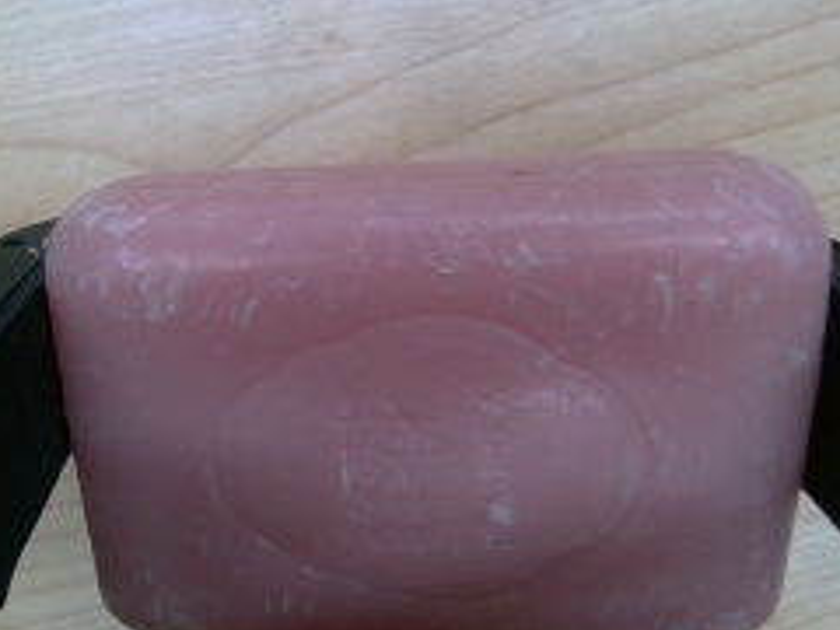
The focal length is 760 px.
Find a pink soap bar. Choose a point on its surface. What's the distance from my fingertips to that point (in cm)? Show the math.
Where the fingertips would meet: at (397, 299), depth ≈ 11.4 cm
Pink soap bar: at (439, 376), depth ≈ 7.4 cm
Forward = object depth − fingertip depth = 7.4 − 11.4 = -4.0 cm
Right of the fingertips ≈ 0.1 cm
Down from the fingertips ≈ 0.5 cm
Straight-line distance = √(forward² + right² + down²) = √((-4.0)² + 0.1² + 0.5²) = 4.0 cm
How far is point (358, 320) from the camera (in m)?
0.073
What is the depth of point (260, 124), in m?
0.130
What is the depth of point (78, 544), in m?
0.138
